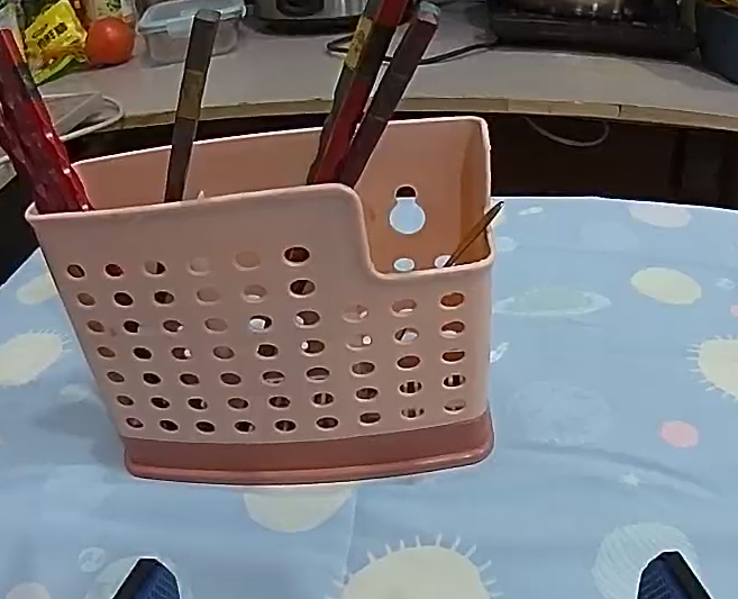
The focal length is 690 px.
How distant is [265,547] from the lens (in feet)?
0.94

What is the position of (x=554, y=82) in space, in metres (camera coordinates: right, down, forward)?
(0.199, -0.243, 0.725)

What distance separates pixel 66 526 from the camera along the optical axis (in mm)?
303

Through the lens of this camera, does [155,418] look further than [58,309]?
No

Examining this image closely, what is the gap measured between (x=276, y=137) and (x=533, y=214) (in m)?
0.28

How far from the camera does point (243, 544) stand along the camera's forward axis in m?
0.29

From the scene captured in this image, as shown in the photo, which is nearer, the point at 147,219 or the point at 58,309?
the point at 147,219

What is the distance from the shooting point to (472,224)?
11.84 inches

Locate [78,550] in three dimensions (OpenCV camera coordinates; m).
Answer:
(-0.138, 0.113, 0.290)

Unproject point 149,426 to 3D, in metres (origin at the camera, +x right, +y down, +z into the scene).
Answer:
(-0.103, 0.058, 0.313)

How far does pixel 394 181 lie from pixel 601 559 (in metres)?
0.18

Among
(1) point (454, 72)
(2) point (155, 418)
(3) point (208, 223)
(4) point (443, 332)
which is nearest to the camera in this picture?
(3) point (208, 223)

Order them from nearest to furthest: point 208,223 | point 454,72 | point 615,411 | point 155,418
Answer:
point 208,223, point 155,418, point 615,411, point 454,72

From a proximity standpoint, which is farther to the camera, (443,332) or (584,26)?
(584,26)

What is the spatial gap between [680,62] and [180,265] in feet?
2.62

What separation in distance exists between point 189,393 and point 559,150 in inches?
24.62

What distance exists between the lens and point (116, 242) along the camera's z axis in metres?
0.25

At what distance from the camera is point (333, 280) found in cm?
26.1

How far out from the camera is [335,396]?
29.4cm

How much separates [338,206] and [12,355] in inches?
11.92

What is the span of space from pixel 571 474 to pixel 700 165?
64.7 cm

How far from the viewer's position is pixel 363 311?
0.27m

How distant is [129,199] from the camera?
309mm
